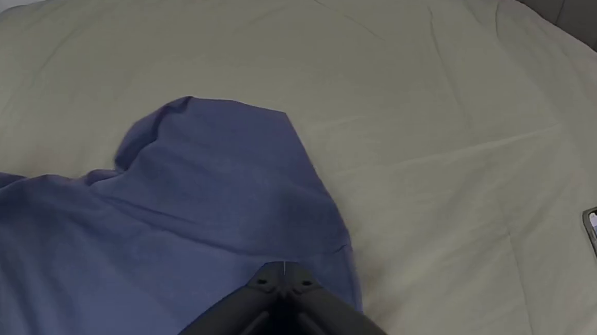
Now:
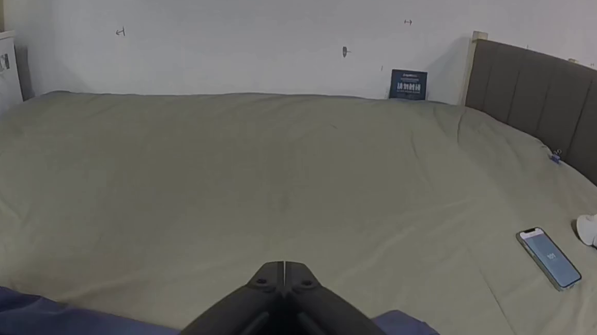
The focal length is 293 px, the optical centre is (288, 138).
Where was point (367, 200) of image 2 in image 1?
[344, 124]
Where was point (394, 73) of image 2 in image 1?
out of view
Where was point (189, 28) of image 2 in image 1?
out of view
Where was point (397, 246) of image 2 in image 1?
[384, 236]
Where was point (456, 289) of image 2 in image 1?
out of view
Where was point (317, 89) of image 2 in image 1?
out of view
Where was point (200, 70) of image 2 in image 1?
out of view
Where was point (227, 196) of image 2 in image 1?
[113, 122]
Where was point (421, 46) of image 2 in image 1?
out of view
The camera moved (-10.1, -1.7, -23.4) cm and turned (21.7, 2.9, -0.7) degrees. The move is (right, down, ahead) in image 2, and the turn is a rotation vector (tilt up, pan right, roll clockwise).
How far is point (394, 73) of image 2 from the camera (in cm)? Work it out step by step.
Match in image 1: out of view, so can't triangulate
Estimated depth ≈ 119.4 cm
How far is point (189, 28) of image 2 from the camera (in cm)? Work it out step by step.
Match in image 1: out of view, so can't triangulate
Estimated depth ≈ 109.8 cm
